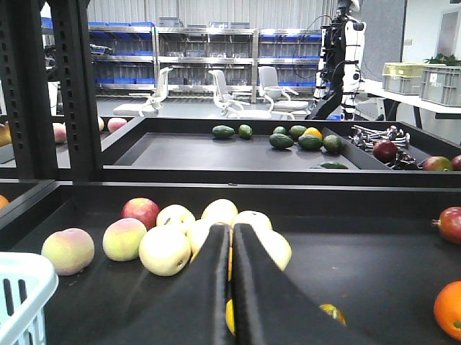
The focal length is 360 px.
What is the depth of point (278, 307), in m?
0.070
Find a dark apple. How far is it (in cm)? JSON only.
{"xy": [385, 150], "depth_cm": 118.8}
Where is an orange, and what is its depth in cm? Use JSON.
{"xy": [447, 305], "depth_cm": 46.2}
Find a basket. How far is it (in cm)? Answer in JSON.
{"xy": [27, 276], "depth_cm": 36.9}
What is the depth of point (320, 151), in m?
1.340
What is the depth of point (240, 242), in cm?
10.1
